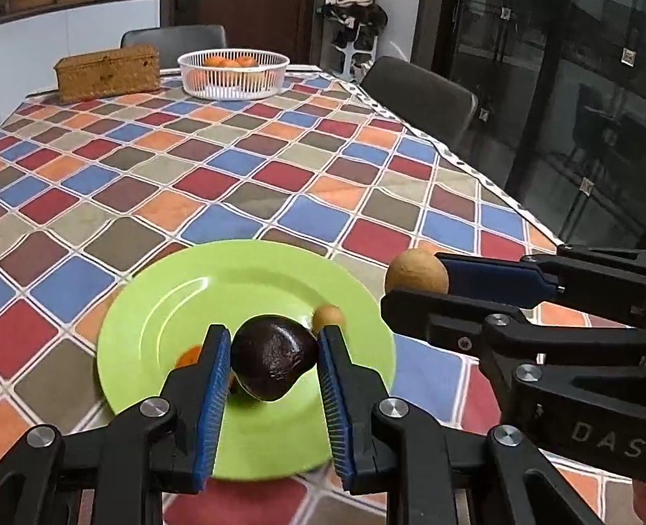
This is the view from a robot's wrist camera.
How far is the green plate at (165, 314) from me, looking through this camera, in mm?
288 millimetres
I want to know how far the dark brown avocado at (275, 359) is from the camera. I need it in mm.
114 millimetres
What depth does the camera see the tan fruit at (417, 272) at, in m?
0.149 metres
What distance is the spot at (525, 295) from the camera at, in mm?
139 millimetres
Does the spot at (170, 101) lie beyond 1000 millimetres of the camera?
No
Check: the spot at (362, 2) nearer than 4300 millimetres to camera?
Yes
